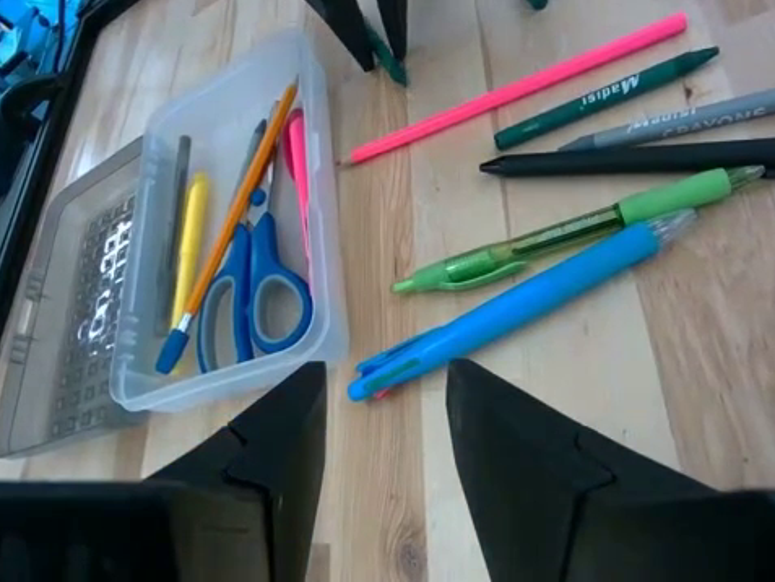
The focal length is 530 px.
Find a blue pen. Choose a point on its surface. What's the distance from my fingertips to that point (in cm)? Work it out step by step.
Where the fingertips would meet: at (390, 387), depth: about 11.0 cm
Blue pen: at (553, 288), depth: about 19.6 cm
Forward = object depth - fingertip depth = 19.6 - 11.0 = 8.6 cm
Right of the fingertips: about 6.9 cm
Down from the fingertips: about -2.2 cm
Straight-line distance = sqrt(forward^2 + right^2 + down^2) = sqrt(8.6^2 + 6.9^2 + (-2.2)^2) = 11.2 cm
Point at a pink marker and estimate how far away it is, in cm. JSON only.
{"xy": [671, 26], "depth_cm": 21.7}
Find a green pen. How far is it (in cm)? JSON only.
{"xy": [497, 259], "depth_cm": 21.8}
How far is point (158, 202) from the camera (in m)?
0.342
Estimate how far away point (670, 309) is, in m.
0.182
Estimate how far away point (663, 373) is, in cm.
17.6
